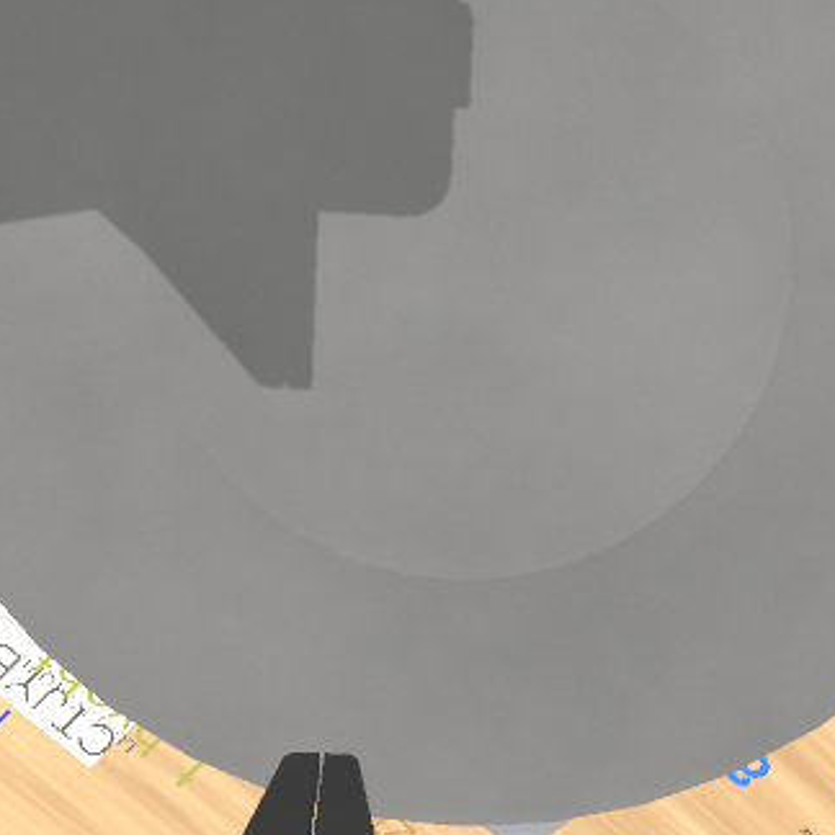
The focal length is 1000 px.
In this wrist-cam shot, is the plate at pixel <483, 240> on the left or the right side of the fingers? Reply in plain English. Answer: The plate at pixel <483, 240> is positioned to the gripper's right.
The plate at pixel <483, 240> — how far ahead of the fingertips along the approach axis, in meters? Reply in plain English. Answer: Looking down the gripper's axis, the fingertips are behind the plate at pixel <483, 240> by 0.069 meters.
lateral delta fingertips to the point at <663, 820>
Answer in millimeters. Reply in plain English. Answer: The left/right displacement of the point at <663, 820> relative to the tool tip is 68 millimeters to the right.
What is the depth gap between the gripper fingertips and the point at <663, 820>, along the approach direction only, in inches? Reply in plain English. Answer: The point at <663, 820> lies ahead of the gripper tips, along the gripper axis, by 2.9 inches.
